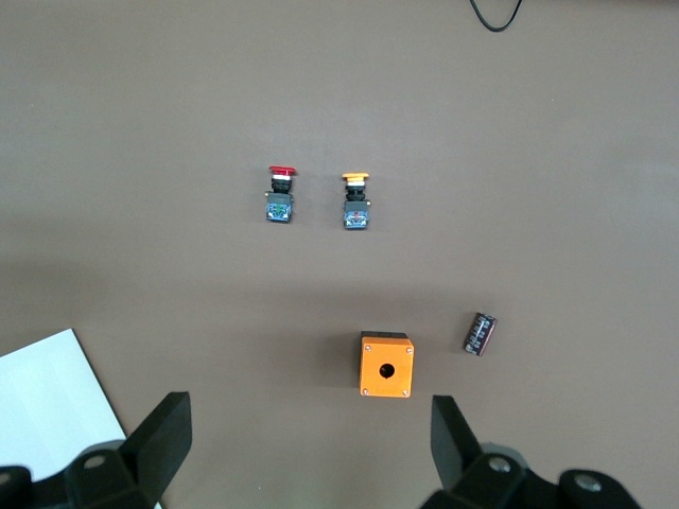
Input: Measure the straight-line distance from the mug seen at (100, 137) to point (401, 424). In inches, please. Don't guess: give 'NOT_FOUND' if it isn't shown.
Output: NOT_FOUND
Input: Along the viewing direction, how far away is point (549, 274), in inches?
Output: 25.0
Input: If I drew a straight line from point (327, 41) to point (412, 202), how long would it be, in inches?
Output: 10.4
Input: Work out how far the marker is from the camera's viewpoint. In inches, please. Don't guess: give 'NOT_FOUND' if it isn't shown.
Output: NOT_FOUND
Input: How far does the orange box lie from the point of view of this shot, in inches? Don't guess: give 'NOT_FOUND' if it isn't shown.
Output: 23.6
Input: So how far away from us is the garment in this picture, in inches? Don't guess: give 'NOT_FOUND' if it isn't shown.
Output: NOT_FOUND
